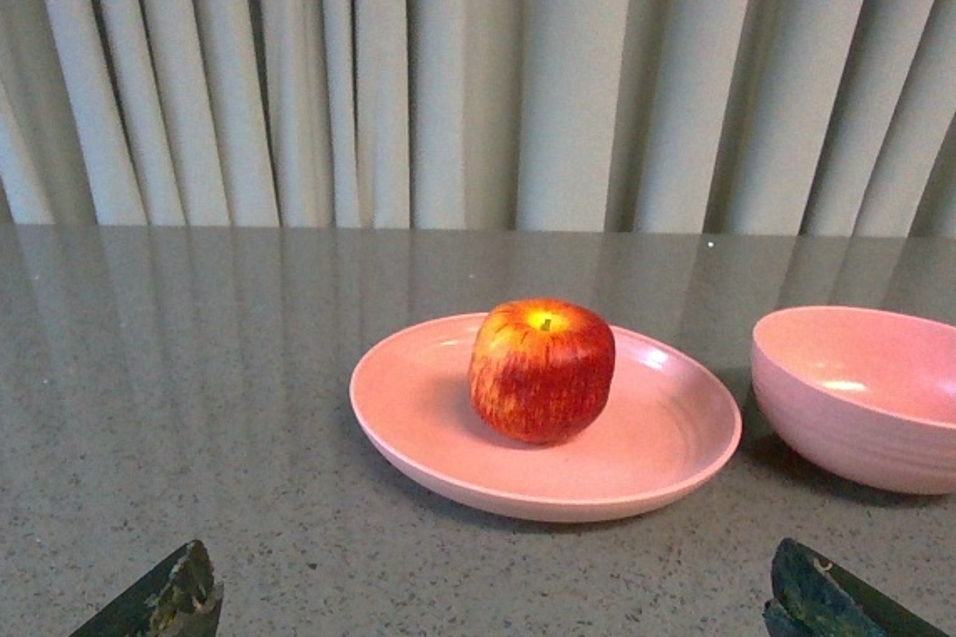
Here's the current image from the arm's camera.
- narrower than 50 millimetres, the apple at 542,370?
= no
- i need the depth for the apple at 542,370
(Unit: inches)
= 12
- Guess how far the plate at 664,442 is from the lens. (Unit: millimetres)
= 337
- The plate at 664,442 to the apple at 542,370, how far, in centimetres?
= 9
